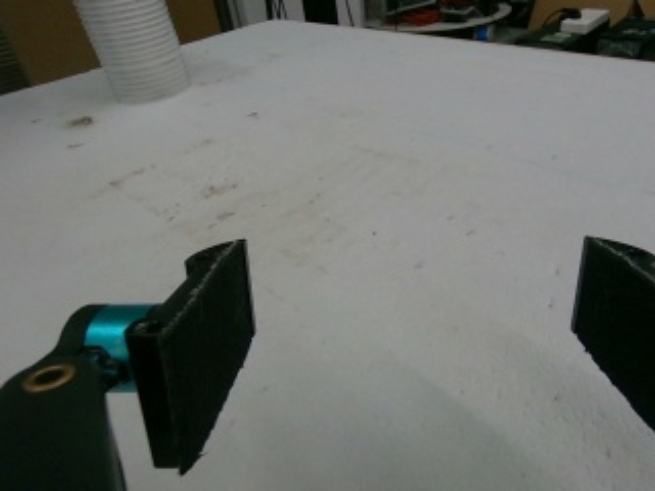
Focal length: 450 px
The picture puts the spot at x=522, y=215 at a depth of twenty-one centimetres.
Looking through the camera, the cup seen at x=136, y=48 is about thirty-nine centimetres away.
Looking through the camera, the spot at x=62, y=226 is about twenty-six centimetres away.
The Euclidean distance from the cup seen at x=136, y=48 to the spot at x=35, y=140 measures eleven centimetres.
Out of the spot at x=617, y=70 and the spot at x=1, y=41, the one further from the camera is the spot at x=1, y=41.
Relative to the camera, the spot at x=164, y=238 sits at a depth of twenty-three centimetres.
